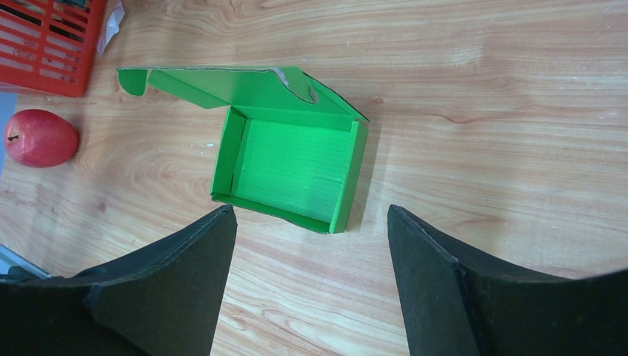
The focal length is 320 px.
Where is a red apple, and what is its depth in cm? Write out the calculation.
Location: (41, 137)
Edges: (42, 110), (42, 167)
Apparent size = 167 − 110 = 57 px
Physical size ≈ 7.6 cm
Distance from the camera = focal length × physical size ÷ apparent size = 320 × 7.6 ÷ 57 = 42.7 cm
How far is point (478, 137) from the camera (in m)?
0.21
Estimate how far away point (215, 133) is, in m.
0.32
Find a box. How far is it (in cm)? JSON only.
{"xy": [292, 167], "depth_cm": 27.1}
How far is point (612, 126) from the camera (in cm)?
17.5
